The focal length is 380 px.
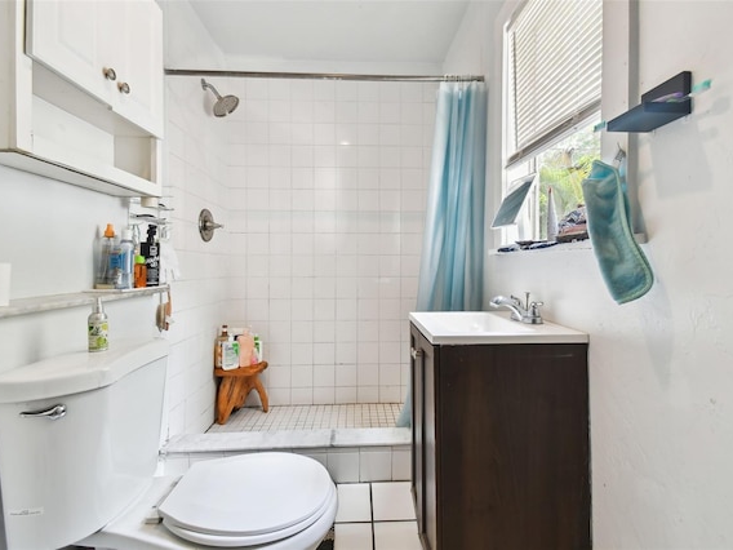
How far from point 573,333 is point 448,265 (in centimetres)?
83

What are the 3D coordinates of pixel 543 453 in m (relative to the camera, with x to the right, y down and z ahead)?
(0.47, 0.48, 0.99)

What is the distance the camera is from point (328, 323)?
258cm

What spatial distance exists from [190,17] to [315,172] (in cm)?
106

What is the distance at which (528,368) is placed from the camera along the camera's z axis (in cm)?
99

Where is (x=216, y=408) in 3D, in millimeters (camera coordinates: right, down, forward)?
(-905, 807, 2295)

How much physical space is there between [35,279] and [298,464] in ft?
3.11

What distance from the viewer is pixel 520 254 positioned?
1420 mm

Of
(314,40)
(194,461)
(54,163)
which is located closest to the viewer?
(54,163)

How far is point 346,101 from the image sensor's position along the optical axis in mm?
2555

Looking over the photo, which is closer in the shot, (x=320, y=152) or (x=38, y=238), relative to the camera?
(x=38, y=238)

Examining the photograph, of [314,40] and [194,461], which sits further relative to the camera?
[314,40]

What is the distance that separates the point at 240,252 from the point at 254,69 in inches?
50.0

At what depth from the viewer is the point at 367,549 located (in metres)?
1.37

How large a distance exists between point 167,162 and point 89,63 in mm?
832

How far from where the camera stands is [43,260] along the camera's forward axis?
3.61ft

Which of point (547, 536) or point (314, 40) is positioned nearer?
point (547, 536)

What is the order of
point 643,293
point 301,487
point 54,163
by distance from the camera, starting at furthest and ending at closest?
1. point 301,487
2. point 54,163
3. point 643,293

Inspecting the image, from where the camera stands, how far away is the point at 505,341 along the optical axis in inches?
38.7

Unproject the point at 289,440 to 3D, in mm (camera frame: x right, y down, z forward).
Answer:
(-333, 724, 1651)

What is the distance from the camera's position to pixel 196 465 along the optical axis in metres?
1.24

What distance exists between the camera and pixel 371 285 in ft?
8.49

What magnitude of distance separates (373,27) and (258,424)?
96.9 inches
